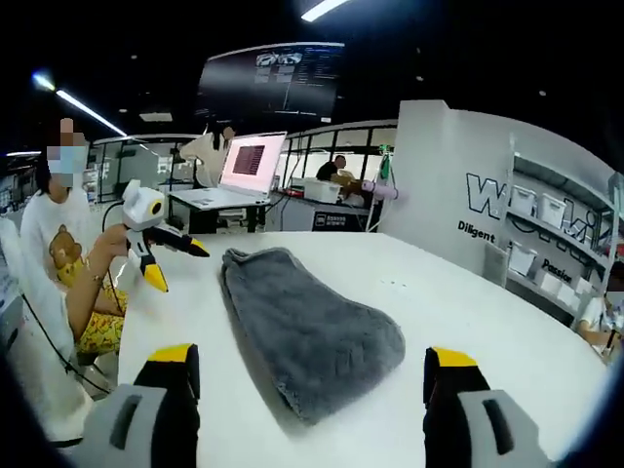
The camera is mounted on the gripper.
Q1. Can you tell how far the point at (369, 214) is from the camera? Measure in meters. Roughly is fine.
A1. The point at (369, 214) sits about 2.63 meters away.

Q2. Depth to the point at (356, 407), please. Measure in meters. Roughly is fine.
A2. 0.18 meters, roughly.

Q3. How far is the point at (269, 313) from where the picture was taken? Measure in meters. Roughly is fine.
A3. Looks like 0.27 meters.

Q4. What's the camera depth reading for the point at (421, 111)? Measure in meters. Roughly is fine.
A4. Maybe 2.06 meters.

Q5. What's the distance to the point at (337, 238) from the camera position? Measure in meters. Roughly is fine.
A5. That's 0.89 meters.

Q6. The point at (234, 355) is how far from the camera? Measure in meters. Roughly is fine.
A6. 0.23 meters.

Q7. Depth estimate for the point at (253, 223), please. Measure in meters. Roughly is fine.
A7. The point at (253, 223) sits about 0.85 meters away.

